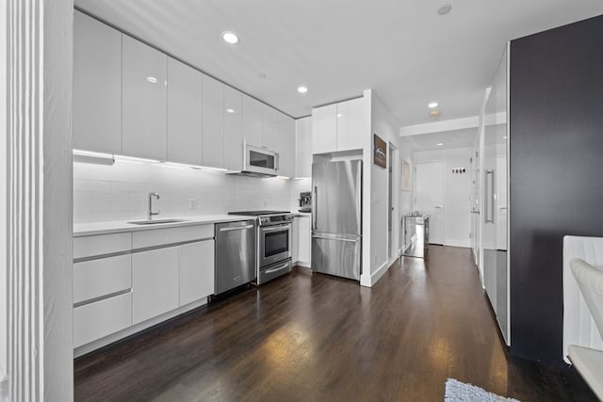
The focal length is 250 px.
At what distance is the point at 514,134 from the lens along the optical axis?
1868 mm

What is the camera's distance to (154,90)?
7.87 feet

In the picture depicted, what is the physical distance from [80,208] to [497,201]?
3.68 m

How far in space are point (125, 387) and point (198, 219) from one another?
153 cm

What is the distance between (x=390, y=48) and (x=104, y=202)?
3.08 metres

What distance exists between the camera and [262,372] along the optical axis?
1671mm

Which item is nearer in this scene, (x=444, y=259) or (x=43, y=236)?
(x=43, y=236)

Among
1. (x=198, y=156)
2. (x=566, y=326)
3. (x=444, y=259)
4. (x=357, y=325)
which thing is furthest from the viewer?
(x=444, y=259)

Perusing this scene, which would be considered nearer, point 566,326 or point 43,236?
point 43,236

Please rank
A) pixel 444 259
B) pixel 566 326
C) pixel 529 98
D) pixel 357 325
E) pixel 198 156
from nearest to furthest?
pixel 566 326 → pixel 529 98 → pixel 357 325 → pixel 198 156 → pixel 444 259

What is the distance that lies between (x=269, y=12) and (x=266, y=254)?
264 cm

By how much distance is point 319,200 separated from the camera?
382cm

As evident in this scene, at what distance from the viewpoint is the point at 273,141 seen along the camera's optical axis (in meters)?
3.88

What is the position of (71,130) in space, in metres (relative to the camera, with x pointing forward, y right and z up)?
(0.81, -0.76, 0.23)

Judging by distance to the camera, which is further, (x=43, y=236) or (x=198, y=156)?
(x=198, y=156)

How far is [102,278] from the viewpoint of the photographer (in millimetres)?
1851

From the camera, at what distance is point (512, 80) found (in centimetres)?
187

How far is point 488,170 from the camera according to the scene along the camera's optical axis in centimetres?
266

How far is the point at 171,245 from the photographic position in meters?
2.31

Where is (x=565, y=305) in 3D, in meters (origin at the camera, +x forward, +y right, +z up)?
(1.49, 1.59, -0.63)

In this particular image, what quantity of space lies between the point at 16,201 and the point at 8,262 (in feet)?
0.77

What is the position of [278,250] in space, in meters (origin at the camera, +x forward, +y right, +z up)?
(3.60, -0.34, -0.73)

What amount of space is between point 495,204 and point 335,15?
2.19m
